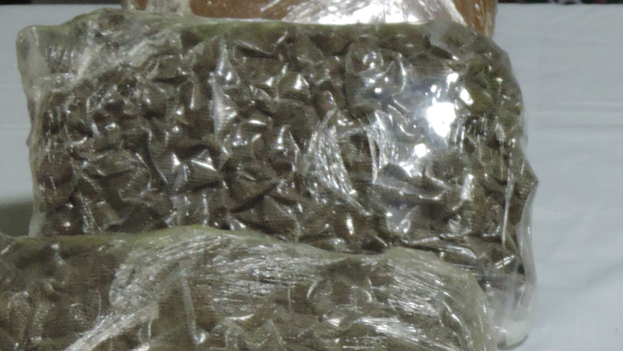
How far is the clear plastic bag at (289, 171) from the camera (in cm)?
132.5
